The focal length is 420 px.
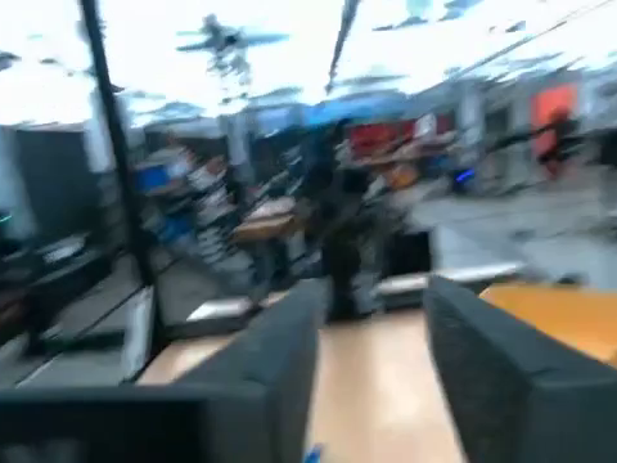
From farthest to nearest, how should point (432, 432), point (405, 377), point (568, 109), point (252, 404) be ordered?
point (568, 109) > point (405, 377) > point (432, 432) > point (252, 404)

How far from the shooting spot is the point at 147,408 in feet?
0.118

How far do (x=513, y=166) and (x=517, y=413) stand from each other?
4.553 meters

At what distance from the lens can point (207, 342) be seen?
0.763 m

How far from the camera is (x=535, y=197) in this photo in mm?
4048

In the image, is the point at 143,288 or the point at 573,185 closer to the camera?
the point at 143,288

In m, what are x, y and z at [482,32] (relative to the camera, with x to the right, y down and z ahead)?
(1.638, -1.863, 3.805)

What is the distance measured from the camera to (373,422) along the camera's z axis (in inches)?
18.69

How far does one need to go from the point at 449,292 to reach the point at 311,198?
53.3 centimetres

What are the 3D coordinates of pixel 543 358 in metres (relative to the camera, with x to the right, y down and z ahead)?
(0.036, 0.020, 0.062)

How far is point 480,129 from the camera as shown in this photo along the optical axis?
13.334 ft

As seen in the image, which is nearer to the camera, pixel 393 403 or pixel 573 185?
pixel 393 403

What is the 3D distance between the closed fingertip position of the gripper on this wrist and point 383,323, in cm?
65.1

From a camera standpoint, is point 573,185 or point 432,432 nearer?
point 432,432

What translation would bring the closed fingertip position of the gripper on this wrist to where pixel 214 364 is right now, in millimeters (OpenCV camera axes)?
(-31, 1, -44)

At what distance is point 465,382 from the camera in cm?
8.0

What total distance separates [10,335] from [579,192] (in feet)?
14.424

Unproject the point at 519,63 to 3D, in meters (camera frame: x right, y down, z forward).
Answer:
(2.023, -1.603, 3.854)

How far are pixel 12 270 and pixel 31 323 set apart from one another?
0.103 metres

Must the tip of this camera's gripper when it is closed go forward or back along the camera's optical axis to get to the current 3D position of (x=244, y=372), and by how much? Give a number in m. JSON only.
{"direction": "back", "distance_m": 0.047}

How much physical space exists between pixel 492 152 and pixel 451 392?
4488 millimetres

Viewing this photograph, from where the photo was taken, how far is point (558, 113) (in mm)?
3802

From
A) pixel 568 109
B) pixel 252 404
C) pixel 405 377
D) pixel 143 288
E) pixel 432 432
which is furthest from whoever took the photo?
pixel 568 109

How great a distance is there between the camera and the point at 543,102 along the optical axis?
3.839m

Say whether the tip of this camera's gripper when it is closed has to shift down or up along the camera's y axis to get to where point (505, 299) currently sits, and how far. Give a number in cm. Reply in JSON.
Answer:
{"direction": "down", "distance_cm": 8.4}

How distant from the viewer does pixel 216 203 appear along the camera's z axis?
2504 mm

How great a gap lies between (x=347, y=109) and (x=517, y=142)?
1718 mm
